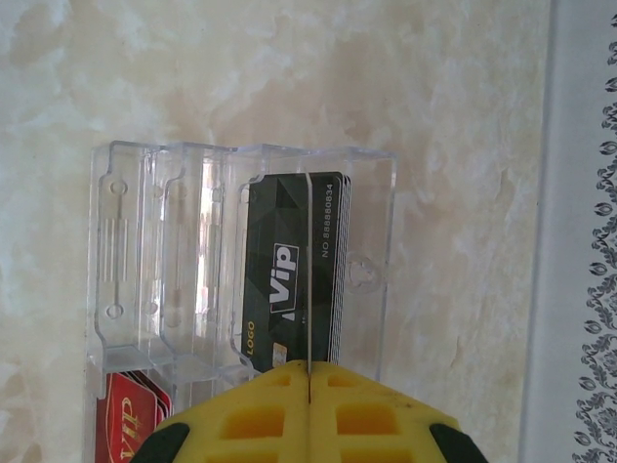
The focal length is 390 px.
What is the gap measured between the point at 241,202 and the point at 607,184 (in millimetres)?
362

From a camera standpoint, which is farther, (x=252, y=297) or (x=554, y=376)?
(x=554, y=376)

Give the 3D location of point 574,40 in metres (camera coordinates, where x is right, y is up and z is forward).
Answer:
(0.268, 0.192, 0.385)

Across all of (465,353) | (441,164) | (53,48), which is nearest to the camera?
(53,48)

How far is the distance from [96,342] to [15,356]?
0.106 feet

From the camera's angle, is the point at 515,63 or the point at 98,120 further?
the point at 515,63

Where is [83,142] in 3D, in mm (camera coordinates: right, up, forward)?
(-105, 42, 179)

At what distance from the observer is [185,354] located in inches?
8.23

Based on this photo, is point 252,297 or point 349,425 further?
point 252,297

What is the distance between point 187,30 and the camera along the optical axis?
0.199 meters

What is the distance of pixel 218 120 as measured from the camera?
211 millimetres

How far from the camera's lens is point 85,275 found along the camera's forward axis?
18.3 cm

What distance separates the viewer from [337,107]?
0.251m

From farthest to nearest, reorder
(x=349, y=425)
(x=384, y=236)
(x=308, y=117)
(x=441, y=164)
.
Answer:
1. (x=441, y=164)
2. (x=384, y=236)
3. (x=308, y=117)
4. (x=349, y=425)

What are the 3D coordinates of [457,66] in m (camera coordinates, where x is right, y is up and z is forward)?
(0.120, 0.132, 0.308)

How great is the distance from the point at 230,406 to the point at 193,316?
151 millimetres

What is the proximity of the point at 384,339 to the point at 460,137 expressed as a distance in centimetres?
17.6

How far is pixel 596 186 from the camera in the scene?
0.376 m

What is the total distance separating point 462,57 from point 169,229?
0.266m

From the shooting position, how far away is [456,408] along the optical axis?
0.343 m

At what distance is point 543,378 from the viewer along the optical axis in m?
0.411

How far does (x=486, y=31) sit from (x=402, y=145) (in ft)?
0.457

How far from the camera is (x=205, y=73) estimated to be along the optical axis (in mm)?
205
